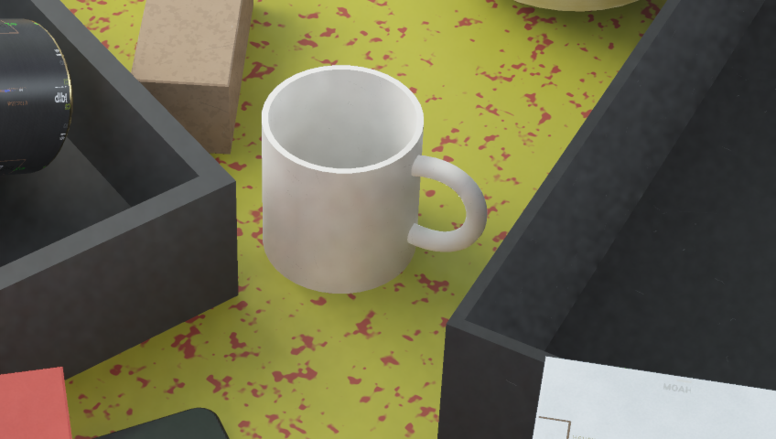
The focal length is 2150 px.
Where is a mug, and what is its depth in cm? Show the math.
Location: (351, 206)
Endpoints: (306, 70), (397, 275)
Span in pixels = sqrt((397 - 306)^2 + (275 - 70)^2) = 224 px
Physical span: about 10.8 cm
Depth = focal length * physical span / span in pixels = 2150 * 10.8 / 224 = 103.7 cm
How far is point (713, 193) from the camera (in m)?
1.08
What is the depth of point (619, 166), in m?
1.01
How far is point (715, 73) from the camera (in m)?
1.14
